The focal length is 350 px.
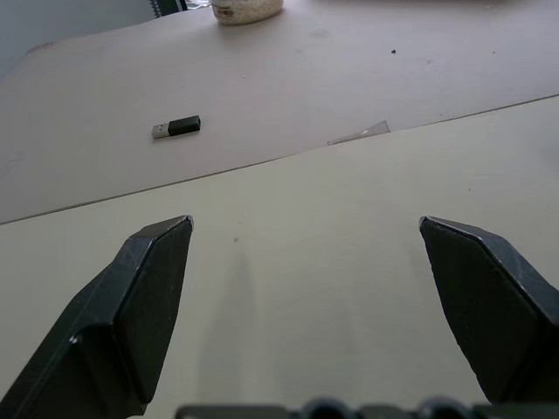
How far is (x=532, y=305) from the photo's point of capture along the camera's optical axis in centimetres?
6.0

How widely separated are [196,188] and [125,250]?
0.14 meters

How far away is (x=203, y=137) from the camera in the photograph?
0.25m

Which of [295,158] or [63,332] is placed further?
[295,158]

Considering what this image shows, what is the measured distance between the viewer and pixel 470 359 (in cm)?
7.8

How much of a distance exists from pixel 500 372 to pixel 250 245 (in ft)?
0.38

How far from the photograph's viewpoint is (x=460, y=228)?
3.35 inches

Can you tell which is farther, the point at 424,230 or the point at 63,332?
the point at 424,230

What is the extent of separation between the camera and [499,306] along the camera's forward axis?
68 mm

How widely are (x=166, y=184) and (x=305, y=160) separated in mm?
90

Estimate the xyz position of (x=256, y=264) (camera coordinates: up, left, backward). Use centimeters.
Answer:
(-2.4, 1.1, -15.9)

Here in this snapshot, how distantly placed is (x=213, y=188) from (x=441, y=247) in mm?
143

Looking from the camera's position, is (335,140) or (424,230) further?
(335,140)

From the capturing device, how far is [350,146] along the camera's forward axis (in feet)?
0.70

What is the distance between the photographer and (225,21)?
0.45m

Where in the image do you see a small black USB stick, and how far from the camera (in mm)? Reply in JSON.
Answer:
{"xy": [175, 128], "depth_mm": 260}

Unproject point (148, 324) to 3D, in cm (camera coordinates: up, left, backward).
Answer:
(-2.3, 2.7, -6.8)

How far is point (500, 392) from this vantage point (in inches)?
2.67

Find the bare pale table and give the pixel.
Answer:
(314, 289)
